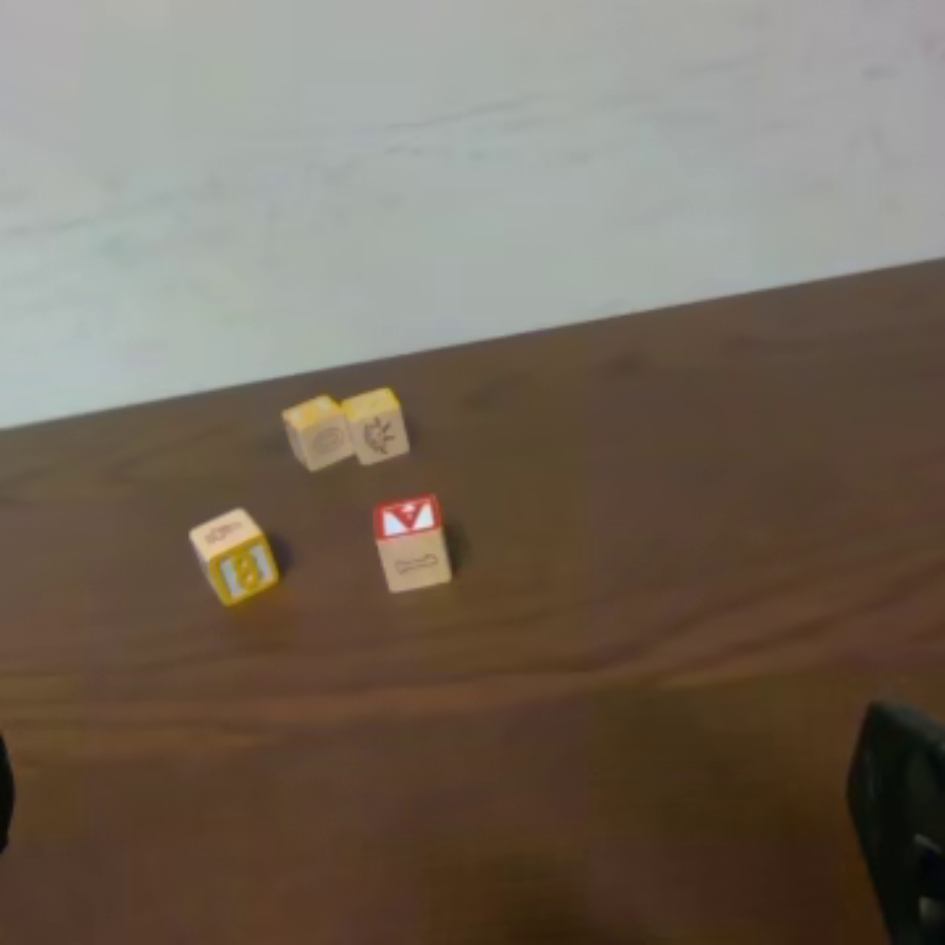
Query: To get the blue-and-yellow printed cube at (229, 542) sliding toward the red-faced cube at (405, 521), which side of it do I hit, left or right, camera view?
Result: left
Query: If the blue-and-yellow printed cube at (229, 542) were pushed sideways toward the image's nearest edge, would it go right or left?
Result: left
